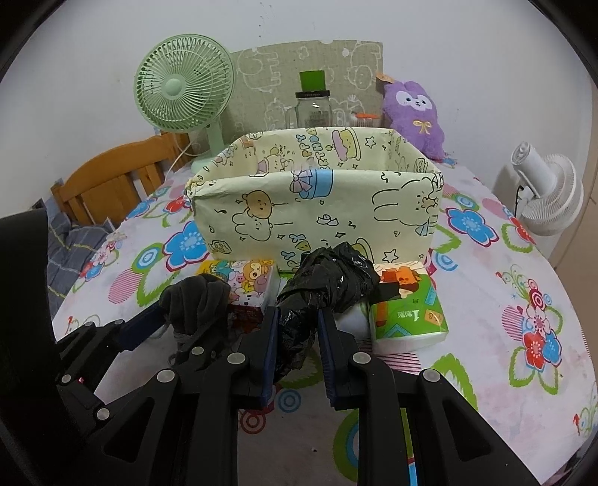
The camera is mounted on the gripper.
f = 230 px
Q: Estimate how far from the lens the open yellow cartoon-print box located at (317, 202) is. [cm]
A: 15.3 centimetres.
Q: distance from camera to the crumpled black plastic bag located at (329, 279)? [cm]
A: 12.6 centimetres.
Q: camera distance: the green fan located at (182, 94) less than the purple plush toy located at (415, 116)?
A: Yes.
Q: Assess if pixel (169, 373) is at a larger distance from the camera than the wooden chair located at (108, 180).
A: No.
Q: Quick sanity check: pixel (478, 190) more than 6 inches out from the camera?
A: Yes.
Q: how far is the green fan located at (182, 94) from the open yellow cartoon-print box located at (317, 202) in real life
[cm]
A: 36.5 centimetres.
